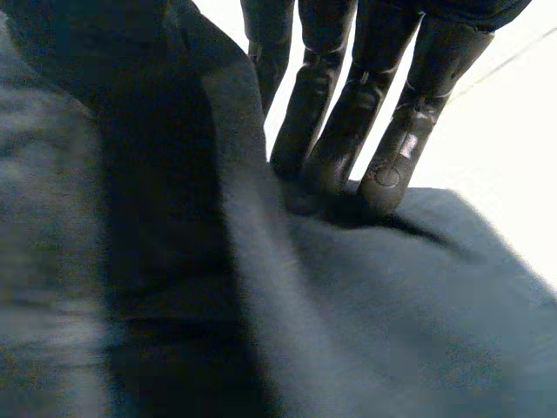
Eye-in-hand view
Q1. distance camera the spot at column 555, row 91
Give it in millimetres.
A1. Its depth is about 664 millimetres.

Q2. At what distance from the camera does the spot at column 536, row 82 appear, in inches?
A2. Looks like 27.5 inches.

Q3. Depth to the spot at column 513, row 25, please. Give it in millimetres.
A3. Estimated at 689 millimetres.

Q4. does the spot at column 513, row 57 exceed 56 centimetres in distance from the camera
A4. Yes

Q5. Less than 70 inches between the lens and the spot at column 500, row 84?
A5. Yes

